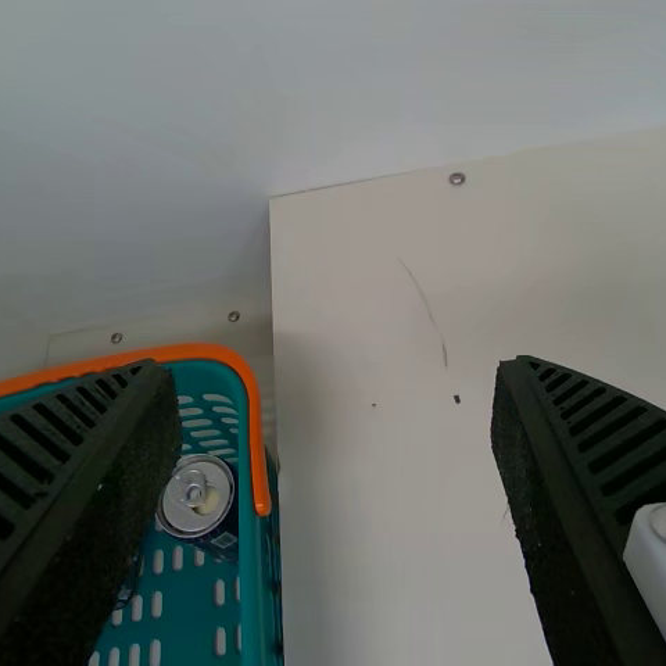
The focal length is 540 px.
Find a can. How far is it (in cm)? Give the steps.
Position in the image: (197, 512)
Opposite edges: (197, 454), (197, 547)
Apparent size = 547 − 454 = 93 px
True size ≈ 5.8 cm
Distance from the camera = focal length × true size / apparent size = 540 × 5.8 / 93 = 33.7 cm
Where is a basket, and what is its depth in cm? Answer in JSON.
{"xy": [200, 611], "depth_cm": 45.2}
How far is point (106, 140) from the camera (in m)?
0.419
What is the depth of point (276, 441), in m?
0.388
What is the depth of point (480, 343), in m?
0.393
